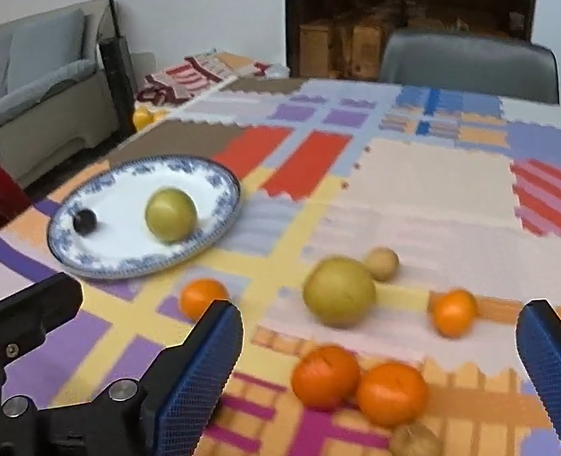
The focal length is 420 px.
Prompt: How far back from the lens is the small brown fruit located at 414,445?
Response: 19.0 centimeters

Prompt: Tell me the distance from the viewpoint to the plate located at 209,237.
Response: 37.5 centimeters

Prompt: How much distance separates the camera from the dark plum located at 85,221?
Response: 40.1 centimeters

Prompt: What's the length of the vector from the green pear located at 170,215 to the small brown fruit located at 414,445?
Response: 26.8 centimeters

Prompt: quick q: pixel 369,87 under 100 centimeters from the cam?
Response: yes

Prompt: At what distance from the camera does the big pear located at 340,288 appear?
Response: 27.3 centimeters

